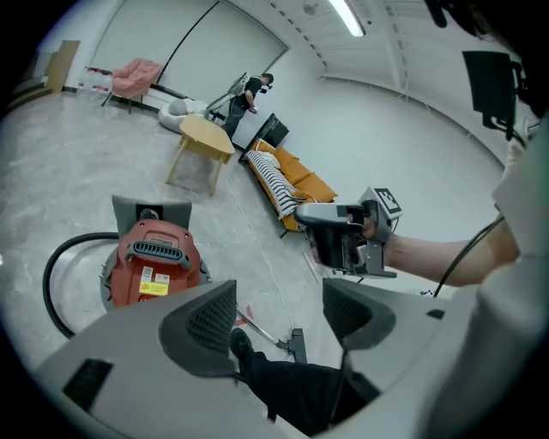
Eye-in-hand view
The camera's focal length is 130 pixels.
If you measured from the camera, how much farther would point x=335, y=177 be than point x=288, y=315? Tell me briefly. -> Point x=335, y=177 sits 0.92 m further back.
What's the 3D distance point x=328, y=135 to point x=335, y=177? Tell me briefly. -> Roughly 0.81 m in a straight line.
What's the as-the-crow-flies distance from point x=364, y=186 to point x=288, y=315? Tell me briefly. -> I'd say 1.66 m.
Depth order question: does point x=275, y=285 come after point x=328, y=135 going away from the camera? -> no
Let me know the depth of point x=364, y=186. Tell me briefly. -> The camera is 1.44 m from point x=364, y=186.
Straight-line distance, point x=251, y=153 to point x=275, y=285? Tell me briefly. -> Around 2.02 m, point to point.
